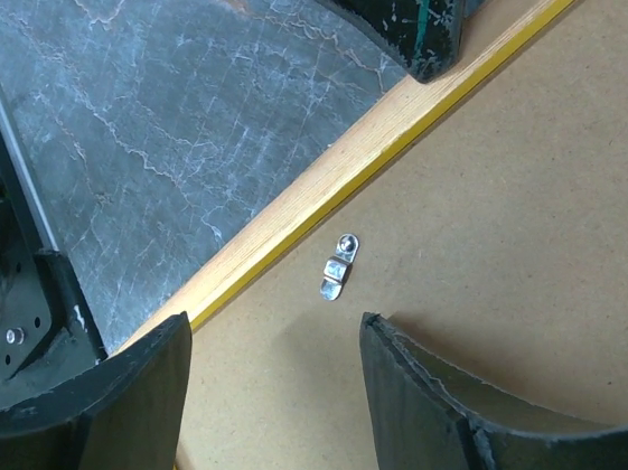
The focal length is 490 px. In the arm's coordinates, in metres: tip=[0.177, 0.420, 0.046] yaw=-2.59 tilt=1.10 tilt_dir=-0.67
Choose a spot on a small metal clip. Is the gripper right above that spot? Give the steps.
Small metal clip: at (336, 271)
Where the gripper would land: (315, 324)
Offset right in the picture ≈ 0.010 m
Offset up in the picture ≈ 0.018 m
Picture right, in the arm's axes = (cos(yaw), sin(yaw)) = (cos(-2.59), sin(-2.59)) = (-0.852, -0.524)
Picture up, in the arm's axes = (-sin(yaw), cos(yaw)) = (0.524, -0.852)
Move = offset right * picture right + offset up * picture up = 0.010 * (-0.852, -0.524) + 0.018 * (0.524, -0.852) = (0.001, -0.021) m
Goal = tip + move = (0.177, 0.420) + (0.001, -0.021) = (0.178, 0.399) m
Distance to move = sqrt(0.001^2 + (-0.021)^2) = 0.021 m
Lined up (within 0.02 m)? 0.021 >= 0.02, so no
